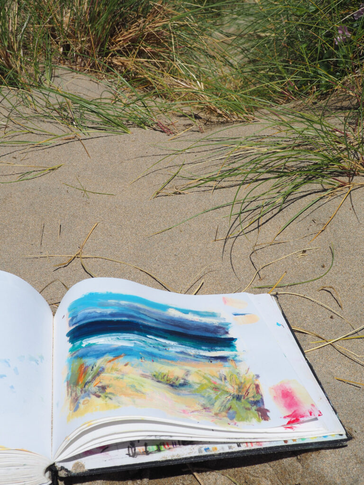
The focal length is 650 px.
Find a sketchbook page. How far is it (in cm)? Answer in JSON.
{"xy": [176, 452], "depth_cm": 46.4}
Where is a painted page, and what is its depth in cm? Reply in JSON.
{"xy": [174, 363], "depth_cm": 50.5}
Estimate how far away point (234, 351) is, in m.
0.526
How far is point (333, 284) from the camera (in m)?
0.611
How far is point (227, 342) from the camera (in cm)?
53.3
